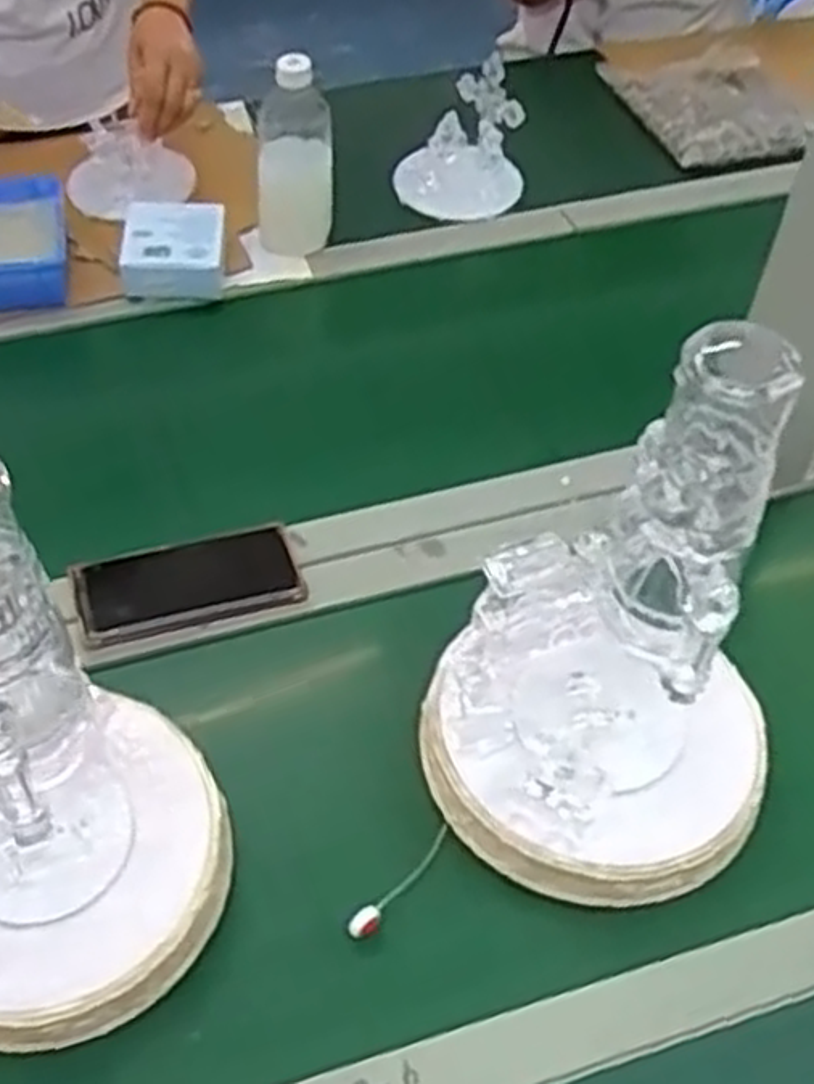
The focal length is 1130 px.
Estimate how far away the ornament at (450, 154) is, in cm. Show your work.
Edges: (493, 53), (493, 218)
Real span across the view ≈ 16.3 cm
Apparent span = 218 - 53 = 165 px
Depth = focal length × real span / apparent span = 1130 × 16.3 / 165 = 111.6 cm
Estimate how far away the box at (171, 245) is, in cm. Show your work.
Edges: (119, 251), (223, 251)
Real span across the view ≈ 9.6 cm
Apparent span = 223 - 119 = 104 px
Depth = focal length × real span / apparent span = 1130 × 9.6 / 104 = 104.3 cm
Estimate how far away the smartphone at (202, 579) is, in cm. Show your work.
Edges: (75, 610), (294, 559)
Real span across the view ≈ 16.2 cm
Apparent span = √((294 - 75)² + (610 - 559)²) = 225 px
Depth = focal length × real span / apparent span = 1130 × 16.2 / 225 = 81.4 cm
